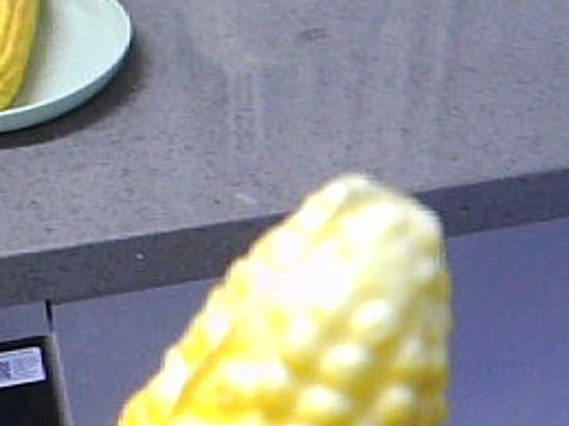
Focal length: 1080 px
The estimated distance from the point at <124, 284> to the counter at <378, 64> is 0.252 metres.
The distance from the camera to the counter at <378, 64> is 0.773 metres.
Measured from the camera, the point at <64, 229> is 0.624 metres away.
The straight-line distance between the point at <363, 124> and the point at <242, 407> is 0.636 metres.
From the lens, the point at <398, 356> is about 0.088 metres away.
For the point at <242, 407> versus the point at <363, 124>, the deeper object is the point at <363, 124>.
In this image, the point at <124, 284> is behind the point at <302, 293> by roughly 0.554 metres.
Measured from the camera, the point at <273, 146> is 0.683 metres away.
